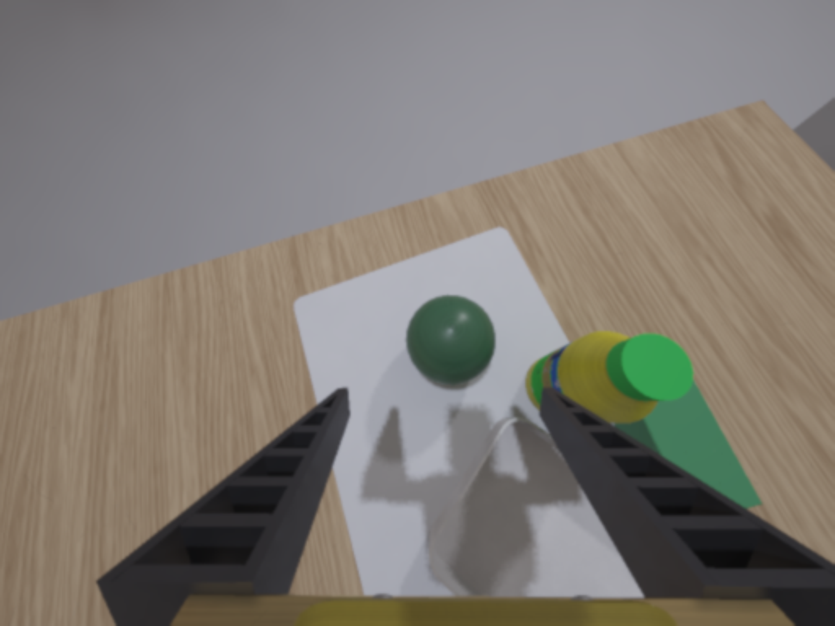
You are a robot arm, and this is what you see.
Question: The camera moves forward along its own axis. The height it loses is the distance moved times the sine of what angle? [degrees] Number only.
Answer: 71

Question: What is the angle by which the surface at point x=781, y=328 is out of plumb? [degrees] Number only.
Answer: 90

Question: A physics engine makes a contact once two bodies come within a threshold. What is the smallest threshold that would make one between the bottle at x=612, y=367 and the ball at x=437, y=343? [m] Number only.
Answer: 0.034

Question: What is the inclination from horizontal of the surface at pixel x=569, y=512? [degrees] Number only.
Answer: 0

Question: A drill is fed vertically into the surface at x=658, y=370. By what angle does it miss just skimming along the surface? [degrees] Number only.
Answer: 90

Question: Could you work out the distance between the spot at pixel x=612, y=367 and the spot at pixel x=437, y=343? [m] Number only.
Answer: 0.094

